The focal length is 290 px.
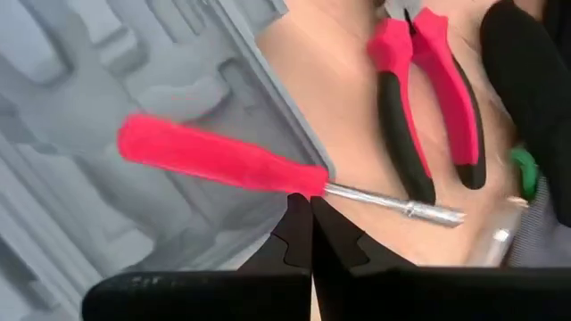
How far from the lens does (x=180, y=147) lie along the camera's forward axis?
0.399 ft

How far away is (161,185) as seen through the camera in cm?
14.7

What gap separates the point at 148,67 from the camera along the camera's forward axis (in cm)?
14.6

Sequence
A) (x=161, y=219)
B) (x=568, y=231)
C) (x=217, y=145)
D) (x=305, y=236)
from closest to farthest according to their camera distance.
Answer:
(x=305, y=236)
(x=217, y=145)
(x=161, y=219)
(x=568, y=231)

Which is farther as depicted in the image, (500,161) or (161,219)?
(500,161)

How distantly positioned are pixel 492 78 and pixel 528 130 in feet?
0.124

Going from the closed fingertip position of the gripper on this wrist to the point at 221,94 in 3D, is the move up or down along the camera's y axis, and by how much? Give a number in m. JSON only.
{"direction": "up", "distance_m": 0.054}

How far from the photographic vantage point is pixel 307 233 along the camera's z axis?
0.075 meters

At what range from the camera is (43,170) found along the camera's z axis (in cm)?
13.8

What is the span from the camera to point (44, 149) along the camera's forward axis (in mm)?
138

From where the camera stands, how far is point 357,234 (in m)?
0.074

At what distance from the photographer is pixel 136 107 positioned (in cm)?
14.5

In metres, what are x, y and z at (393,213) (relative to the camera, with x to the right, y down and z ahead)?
(0.066, 0.031, 0.175)

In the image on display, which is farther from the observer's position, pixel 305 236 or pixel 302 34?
pixel 302 34

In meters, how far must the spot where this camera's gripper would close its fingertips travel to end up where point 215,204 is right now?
0.062

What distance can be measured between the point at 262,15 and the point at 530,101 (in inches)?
6.35

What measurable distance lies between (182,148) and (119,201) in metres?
0.053

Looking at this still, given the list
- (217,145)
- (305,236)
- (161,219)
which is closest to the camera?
(305,236)

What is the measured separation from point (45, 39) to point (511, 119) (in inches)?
10.35

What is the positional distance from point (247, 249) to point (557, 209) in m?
0.187

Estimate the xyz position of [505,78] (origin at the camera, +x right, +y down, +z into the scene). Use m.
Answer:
(0.131, -0.049, 0.170)

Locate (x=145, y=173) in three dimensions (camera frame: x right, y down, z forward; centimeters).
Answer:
(-7.0, 0.6, 14.5)

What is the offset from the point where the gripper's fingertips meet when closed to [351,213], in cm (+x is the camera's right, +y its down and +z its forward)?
(2.9, 1.2, 6.2)

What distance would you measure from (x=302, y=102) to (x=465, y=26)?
0.112m

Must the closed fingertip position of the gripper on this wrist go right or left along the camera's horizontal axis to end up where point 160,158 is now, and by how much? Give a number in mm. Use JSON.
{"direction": "left", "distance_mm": 63}

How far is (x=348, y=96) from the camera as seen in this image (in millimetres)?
166

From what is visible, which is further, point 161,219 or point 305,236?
point 161,219
